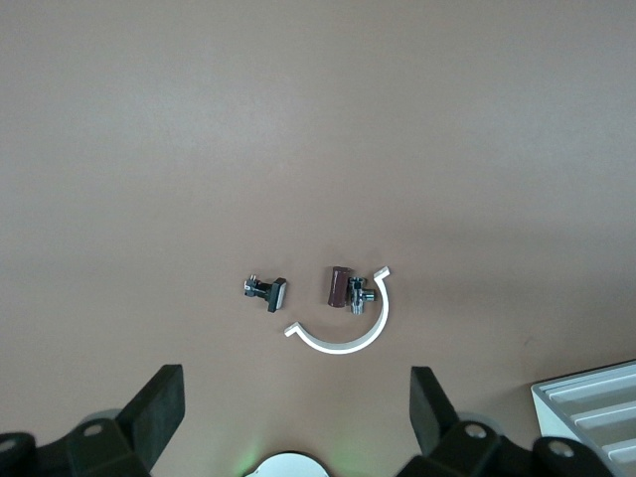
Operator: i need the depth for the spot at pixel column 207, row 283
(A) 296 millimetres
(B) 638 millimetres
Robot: (B)
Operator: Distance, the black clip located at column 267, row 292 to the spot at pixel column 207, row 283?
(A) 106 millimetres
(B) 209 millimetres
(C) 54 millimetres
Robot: (A)
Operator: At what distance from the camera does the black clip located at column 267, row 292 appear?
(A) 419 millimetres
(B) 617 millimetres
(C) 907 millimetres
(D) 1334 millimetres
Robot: (B)
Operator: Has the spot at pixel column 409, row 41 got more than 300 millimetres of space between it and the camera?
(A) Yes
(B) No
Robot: (A)
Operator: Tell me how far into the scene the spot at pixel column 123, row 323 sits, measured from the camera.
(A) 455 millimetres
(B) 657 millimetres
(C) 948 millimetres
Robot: (B)
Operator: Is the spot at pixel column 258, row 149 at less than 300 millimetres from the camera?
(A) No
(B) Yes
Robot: (A)
